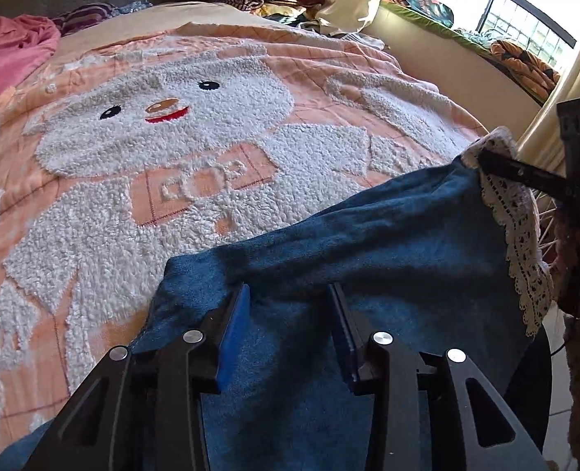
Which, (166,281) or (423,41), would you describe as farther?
(423,41)

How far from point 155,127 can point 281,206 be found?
0.444ft

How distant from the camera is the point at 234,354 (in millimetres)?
82

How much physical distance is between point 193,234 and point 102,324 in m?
0.074

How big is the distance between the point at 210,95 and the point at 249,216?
166 mm

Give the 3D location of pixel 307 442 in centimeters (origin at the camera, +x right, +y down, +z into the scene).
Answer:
(0.8, 9.3, 8.6)

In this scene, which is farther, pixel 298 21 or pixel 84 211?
pixel 298 21

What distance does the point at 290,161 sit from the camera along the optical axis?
0.189 m

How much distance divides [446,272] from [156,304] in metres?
0.161

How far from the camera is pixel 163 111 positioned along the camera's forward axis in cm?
19.8

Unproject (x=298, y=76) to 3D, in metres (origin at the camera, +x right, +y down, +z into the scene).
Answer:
(0.012, -0.211, 0.290)

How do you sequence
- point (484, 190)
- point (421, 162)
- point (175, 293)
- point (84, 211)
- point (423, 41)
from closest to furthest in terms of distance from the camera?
point (175, 293), point (84, 211), point (484, 190), point (421, 162), point (423, 41)

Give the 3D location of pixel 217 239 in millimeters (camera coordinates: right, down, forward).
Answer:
(-41, 2, 140)

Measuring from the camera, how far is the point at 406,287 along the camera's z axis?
5.17 inches

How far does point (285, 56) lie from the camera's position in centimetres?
32.0

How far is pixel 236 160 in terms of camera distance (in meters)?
0.179

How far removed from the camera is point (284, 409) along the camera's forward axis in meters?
0.094

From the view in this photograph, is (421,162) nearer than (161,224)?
No

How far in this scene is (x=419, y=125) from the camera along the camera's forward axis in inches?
10.55

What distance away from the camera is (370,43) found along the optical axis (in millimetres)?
1114

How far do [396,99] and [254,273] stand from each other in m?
0.325

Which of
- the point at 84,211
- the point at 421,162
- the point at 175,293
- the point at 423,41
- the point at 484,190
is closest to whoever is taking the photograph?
the point at 175,293

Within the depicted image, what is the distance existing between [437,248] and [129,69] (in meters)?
0.427
